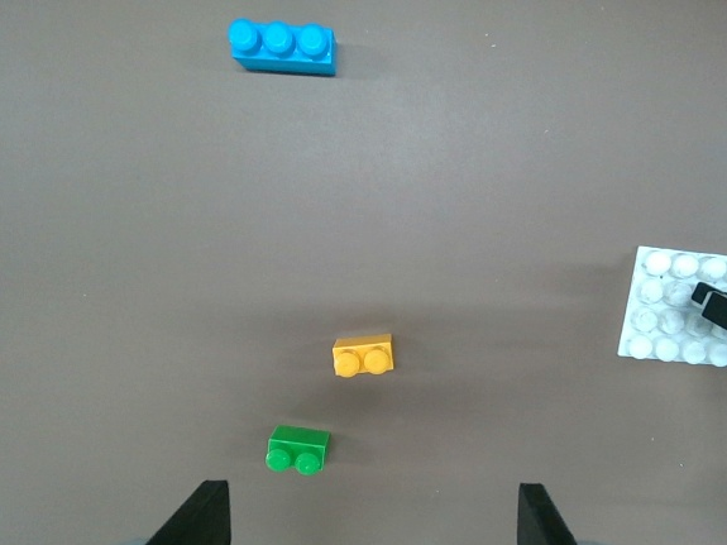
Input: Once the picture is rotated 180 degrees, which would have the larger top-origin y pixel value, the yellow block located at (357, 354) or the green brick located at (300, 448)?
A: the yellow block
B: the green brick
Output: A
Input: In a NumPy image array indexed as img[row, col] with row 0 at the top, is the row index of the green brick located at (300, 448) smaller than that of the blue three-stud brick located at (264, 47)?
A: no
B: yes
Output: A
